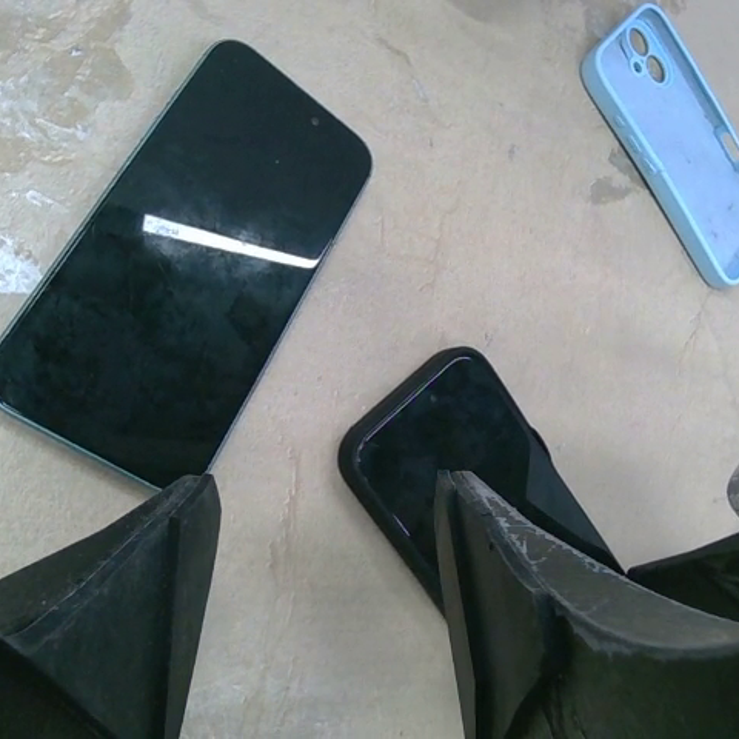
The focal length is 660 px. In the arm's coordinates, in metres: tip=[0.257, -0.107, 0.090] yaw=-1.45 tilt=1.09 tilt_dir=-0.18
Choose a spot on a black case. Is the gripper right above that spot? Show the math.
Black case: pixel (559, 516)
Spot straight below the gripper: (215, 489)
Offset right in the image ~ 0.151 m
Offset up in the image ~ -0.009 m
Image right, in the arm's axes = (cos(yaw), sin(yaw)) = (cos(-1.45), sin(-1.45)) = (0.121, -0.993)
Image up, in the arm's axes = (-sin(yaw), cos(yaw)) = (0.993, 0.121)
Move = offset right * image right + offset up * image up = 0.151 * (0.121, -0.993) + (-0.009) * (0.993, 0.121) = (0.009, -0.151) m
New position = tip + move = (0.257, -0.107) + (0.009, -0.151) = (0.266, -0.258) m
Distance to move = sqrt(0.009**2 + (-0.151)**2) = 0.151 m
Lined up (within 0.02 m)? 0.151 >= 0.02, so no
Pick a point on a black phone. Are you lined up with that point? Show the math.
Black phone: pixel (447, 424)
Spot straight below the gripper: (215, 489)
Offset right in the image ~ 0.088 m
Offset up in the image ~ 0.027 m
Image right, in the arm's axes = (cos(yaw), sin(yaw)) = (cos(-1.45), sin(-1.45)) = (0.121, -0.993)
Image up, in the arm's axes = (-sin(yaw), cos(yaw)) = (0.993, 0.121)
Move = offset right * image right + offset up * image up = 0.088 * (0.121, -0.993) + 0.027 * (0.993, 0.121) = (0.037, -0.084) m
New position = tip + move = (0.257, -0.107) + (0.037, -0.084) = (0.294, -0.191) m
Distance to move = sqrt(0.037**2 + (-0.084)**2) = 0.092 m
Lined up (within 0.02 m)? 0.092 >= 0.02, so no
